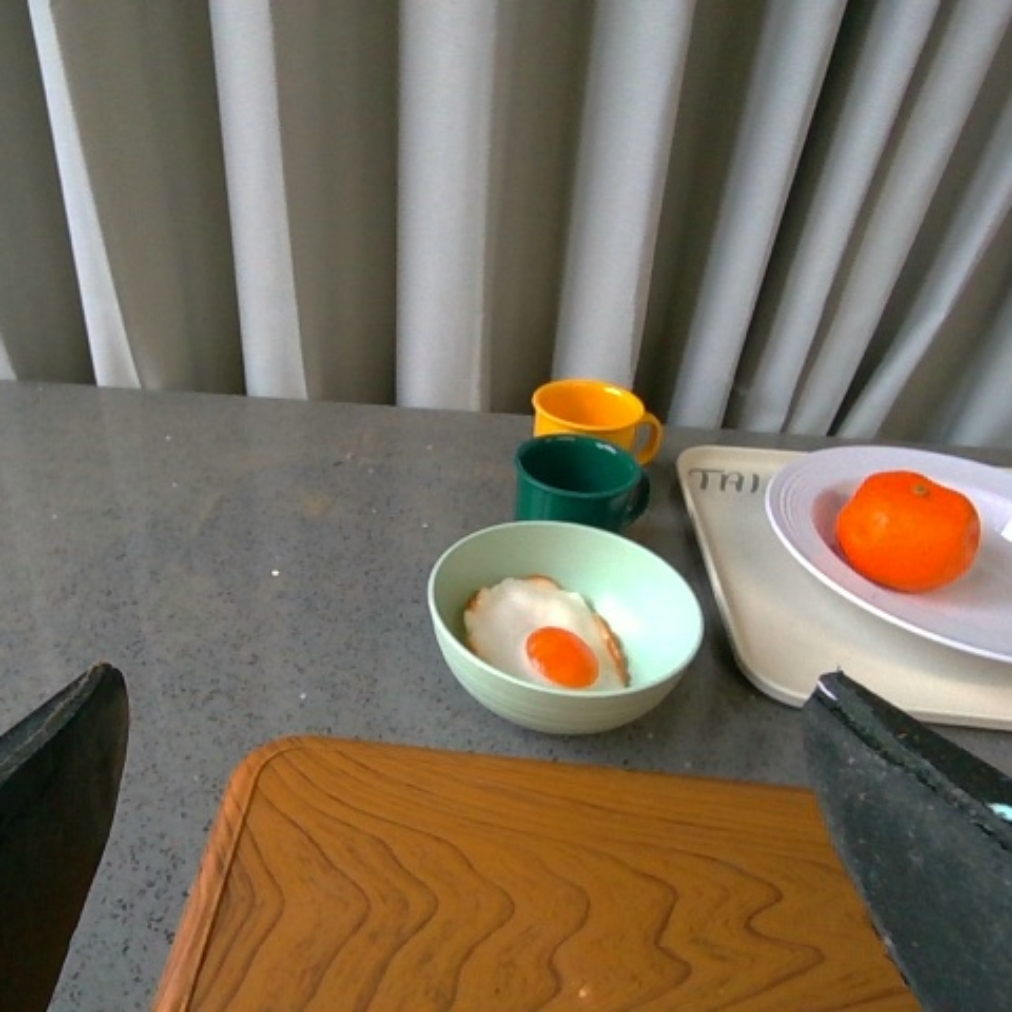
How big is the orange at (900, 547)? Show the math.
True size: about 6.5 cm
Edge pixels: (884, 584), (932, 481)
Apparent size = sqrt((932 - 884)^2 + (584 - 481)^2) = 114 px
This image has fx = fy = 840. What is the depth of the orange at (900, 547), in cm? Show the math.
Distance from the camera = focal length * true size / apparent size = 840 * 6.5 / 114 = 47.9 cm
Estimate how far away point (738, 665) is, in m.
0.440
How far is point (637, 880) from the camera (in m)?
0.326
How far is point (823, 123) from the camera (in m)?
0.569
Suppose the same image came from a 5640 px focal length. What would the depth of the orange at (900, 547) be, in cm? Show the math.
Distance from the camera = focal length * true size / apparent size = 5640 * 6.5 / 114 = 321.6 cm
